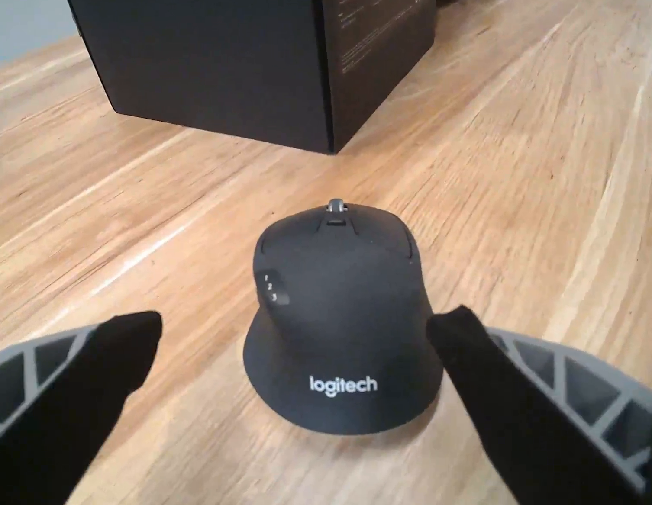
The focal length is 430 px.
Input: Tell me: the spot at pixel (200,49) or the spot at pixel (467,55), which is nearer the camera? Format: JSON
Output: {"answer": "spot at pixel (200,49)"}
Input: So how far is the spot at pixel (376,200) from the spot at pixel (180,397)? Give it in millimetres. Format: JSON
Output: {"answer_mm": 136}
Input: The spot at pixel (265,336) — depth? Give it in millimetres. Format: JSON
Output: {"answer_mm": 147}
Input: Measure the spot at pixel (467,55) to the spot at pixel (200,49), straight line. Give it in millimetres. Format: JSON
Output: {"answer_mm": 236}
